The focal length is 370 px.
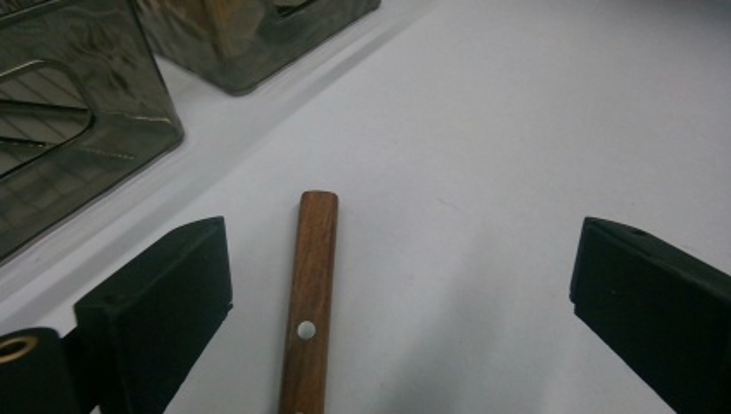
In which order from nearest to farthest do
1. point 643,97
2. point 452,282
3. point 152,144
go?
point 452,282 → point 152,144 → point 643,97

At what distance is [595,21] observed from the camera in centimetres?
28.8

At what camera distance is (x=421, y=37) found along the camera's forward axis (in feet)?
0.856

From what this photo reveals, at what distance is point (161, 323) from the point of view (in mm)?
64

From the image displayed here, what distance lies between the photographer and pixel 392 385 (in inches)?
4.80

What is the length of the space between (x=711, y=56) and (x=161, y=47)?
37.0 cm

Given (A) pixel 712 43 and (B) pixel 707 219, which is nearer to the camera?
(B) pixel 707 219

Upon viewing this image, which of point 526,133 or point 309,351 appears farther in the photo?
point 526,133

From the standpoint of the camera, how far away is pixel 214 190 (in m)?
0.169

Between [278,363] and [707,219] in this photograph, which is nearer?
[278,363]

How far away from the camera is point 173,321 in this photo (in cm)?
6.7

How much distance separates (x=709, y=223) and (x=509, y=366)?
12.7 cm

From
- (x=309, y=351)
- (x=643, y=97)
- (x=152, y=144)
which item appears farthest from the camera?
(x=643, y=97)

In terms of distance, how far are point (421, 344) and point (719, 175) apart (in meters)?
0.186

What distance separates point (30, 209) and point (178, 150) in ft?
0.204

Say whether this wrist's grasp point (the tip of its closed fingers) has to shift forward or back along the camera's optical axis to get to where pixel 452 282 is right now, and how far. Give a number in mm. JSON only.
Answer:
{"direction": "forward", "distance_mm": 34}

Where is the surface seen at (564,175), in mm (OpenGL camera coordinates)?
(100, 16, -185)

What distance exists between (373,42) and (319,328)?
0.658 ft

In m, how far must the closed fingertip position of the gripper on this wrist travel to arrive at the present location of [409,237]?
0.047

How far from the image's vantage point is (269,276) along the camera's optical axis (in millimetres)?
144

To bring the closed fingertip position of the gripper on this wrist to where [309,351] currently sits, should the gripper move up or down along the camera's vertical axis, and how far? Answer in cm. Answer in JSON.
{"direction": "down", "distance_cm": 4.0}

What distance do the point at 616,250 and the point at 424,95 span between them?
0.163 metres

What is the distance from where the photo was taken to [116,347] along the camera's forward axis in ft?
0.178

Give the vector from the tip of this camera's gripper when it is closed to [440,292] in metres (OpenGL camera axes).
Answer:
(0.019, -0.026, -0.031)

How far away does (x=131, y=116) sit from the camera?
15.6 centimetres

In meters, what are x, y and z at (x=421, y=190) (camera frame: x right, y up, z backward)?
(0.027, 0.007, -0.174)

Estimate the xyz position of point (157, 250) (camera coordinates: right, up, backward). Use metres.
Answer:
(-0.040, -0.009, -0.072)
